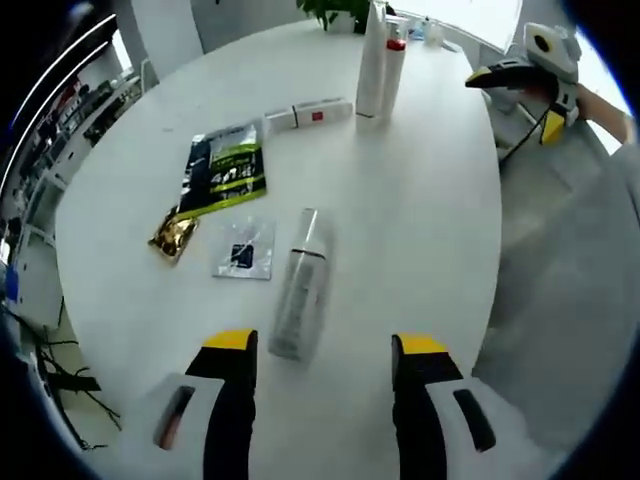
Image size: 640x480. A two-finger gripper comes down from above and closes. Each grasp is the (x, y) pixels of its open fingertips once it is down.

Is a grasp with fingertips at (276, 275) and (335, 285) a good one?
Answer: Yes

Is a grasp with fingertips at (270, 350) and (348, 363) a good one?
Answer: No

